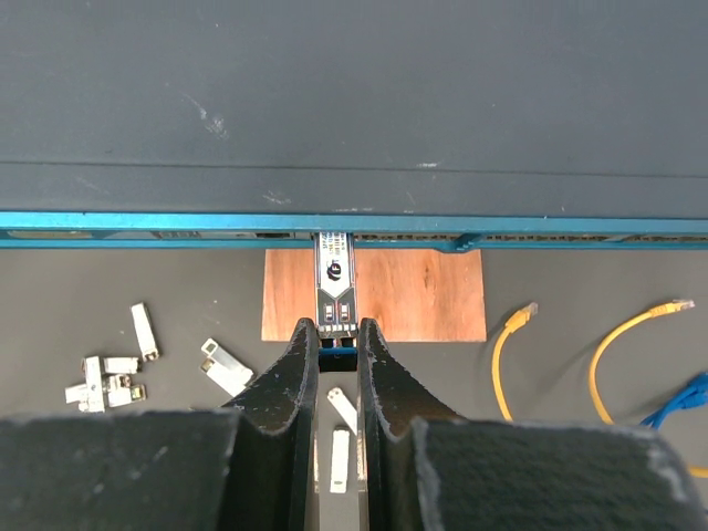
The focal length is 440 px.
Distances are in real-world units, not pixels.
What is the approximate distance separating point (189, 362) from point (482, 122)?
36.1 centimetres

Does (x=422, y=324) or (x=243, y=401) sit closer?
(x=243, y=401)

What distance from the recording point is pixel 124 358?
0.41 meters

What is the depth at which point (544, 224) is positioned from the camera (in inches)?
5.87

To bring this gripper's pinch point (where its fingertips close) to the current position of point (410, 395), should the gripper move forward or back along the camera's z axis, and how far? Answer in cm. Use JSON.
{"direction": "back", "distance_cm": 6.2}

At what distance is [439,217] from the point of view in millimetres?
146

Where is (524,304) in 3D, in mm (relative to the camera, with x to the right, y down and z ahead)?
(179, 37, 453)

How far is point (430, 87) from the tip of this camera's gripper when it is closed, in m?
0.09

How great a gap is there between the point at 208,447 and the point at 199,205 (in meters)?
0.12

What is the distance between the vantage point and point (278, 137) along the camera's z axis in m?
0.14

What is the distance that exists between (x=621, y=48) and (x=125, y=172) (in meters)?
0.18

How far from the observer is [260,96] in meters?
0.14

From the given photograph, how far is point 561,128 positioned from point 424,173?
0.06 metres

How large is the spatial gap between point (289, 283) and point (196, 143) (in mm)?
296

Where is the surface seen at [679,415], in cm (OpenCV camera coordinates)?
(33.5, 15.0, 44.0)

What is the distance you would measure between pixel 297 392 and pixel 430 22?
0.14 m

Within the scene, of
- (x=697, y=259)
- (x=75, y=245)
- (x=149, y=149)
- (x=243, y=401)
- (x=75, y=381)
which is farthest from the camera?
(x=697, y=259)

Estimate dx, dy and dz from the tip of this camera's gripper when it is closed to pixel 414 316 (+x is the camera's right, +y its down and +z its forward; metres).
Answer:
(0.064, 0.027, 0.283)

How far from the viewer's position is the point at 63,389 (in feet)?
1.32

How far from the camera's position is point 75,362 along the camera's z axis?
1.340ft

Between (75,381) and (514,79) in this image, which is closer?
(514,79)

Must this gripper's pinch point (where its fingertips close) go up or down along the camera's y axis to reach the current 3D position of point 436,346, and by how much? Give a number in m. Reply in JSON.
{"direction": "down", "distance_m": 0.058}

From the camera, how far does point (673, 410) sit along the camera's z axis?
1.399 ft

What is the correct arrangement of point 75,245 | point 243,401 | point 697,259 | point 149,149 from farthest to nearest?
point 697,259, point 75,245, point 149,149, point 243,401

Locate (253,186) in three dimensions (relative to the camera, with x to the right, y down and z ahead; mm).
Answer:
(-32, -27, 140)

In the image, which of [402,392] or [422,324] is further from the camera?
[422,324]

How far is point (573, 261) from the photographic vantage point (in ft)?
1.53
